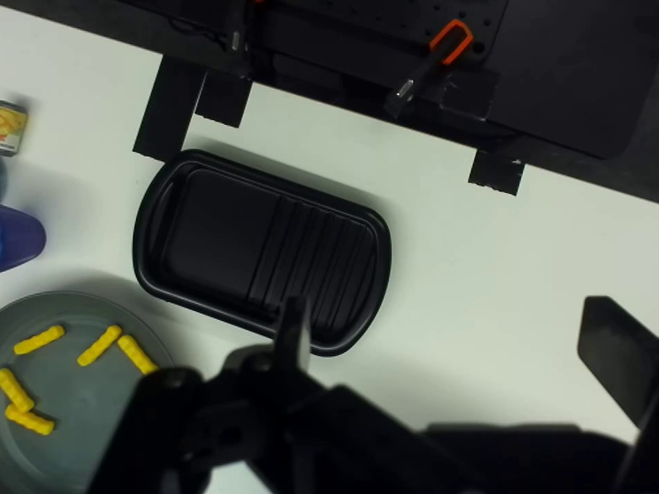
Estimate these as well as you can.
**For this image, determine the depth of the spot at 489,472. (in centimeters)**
8.0

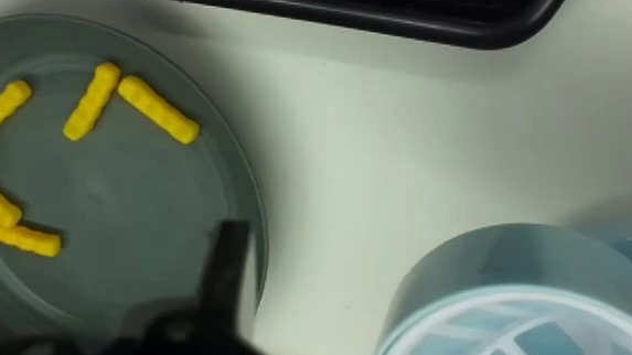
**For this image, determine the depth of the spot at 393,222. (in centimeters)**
47.6

